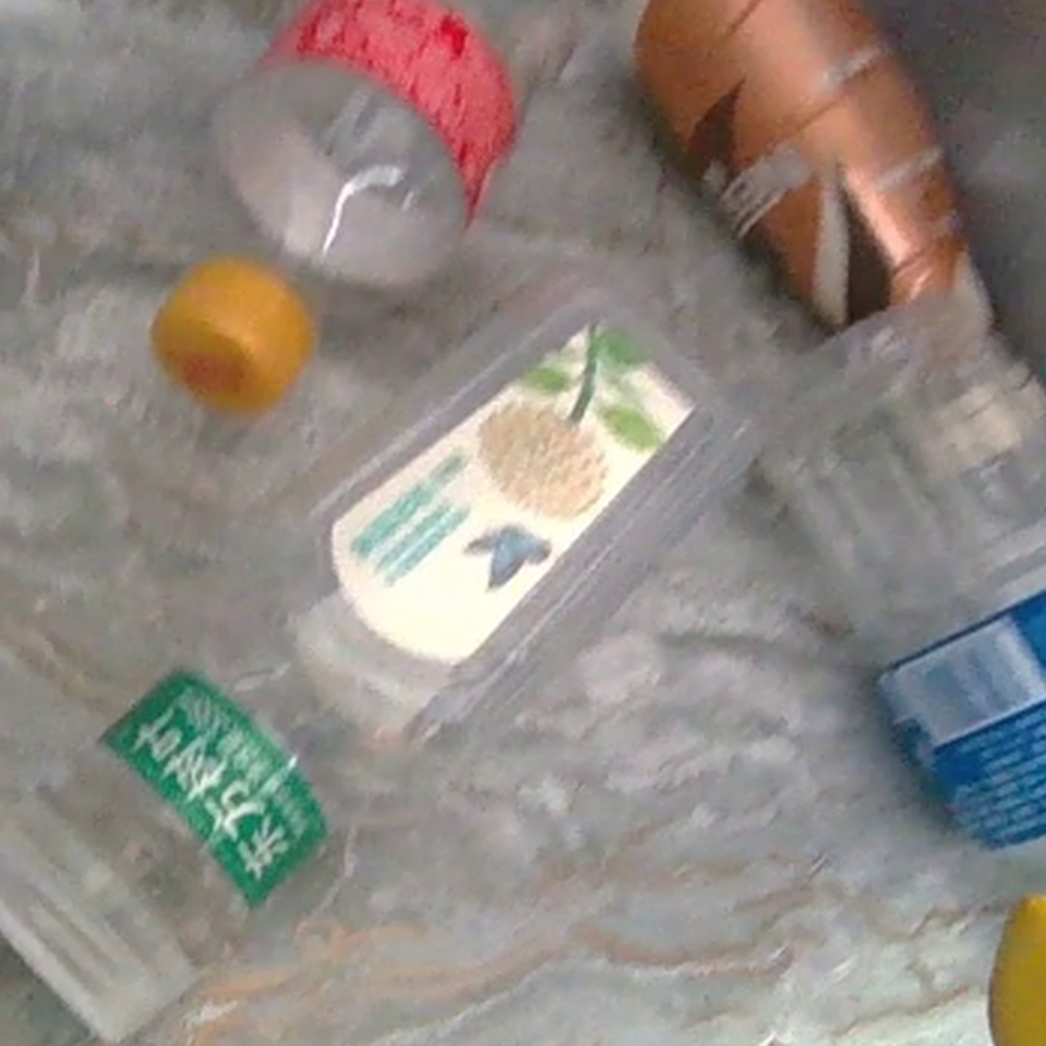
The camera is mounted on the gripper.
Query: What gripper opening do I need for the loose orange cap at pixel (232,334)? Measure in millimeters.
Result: Around 29mm, I'd say.
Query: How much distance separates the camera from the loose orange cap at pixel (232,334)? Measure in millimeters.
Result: 225mm from the camera.
